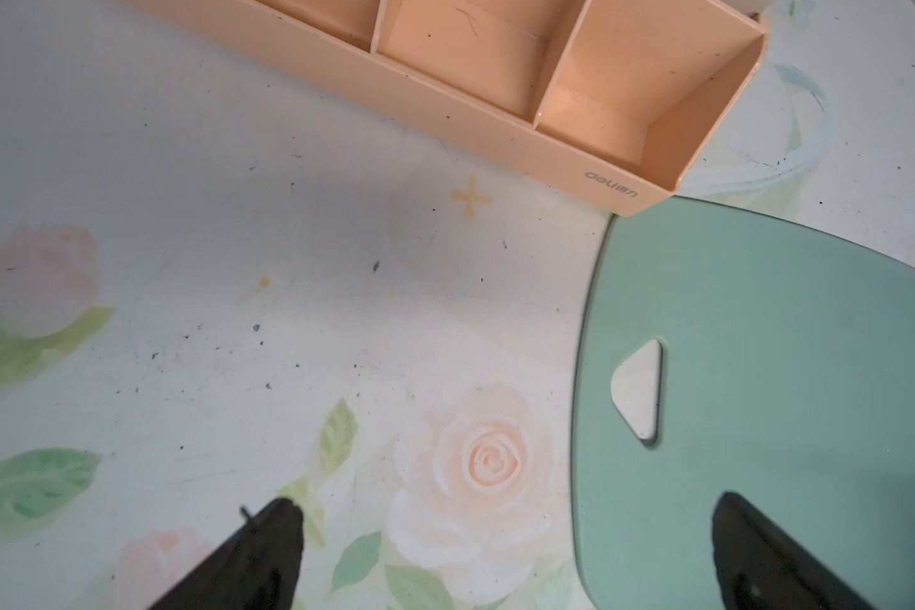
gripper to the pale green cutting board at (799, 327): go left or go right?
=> right
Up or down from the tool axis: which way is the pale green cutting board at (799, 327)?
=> down
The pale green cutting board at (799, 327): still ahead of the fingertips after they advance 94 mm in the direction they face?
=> yes
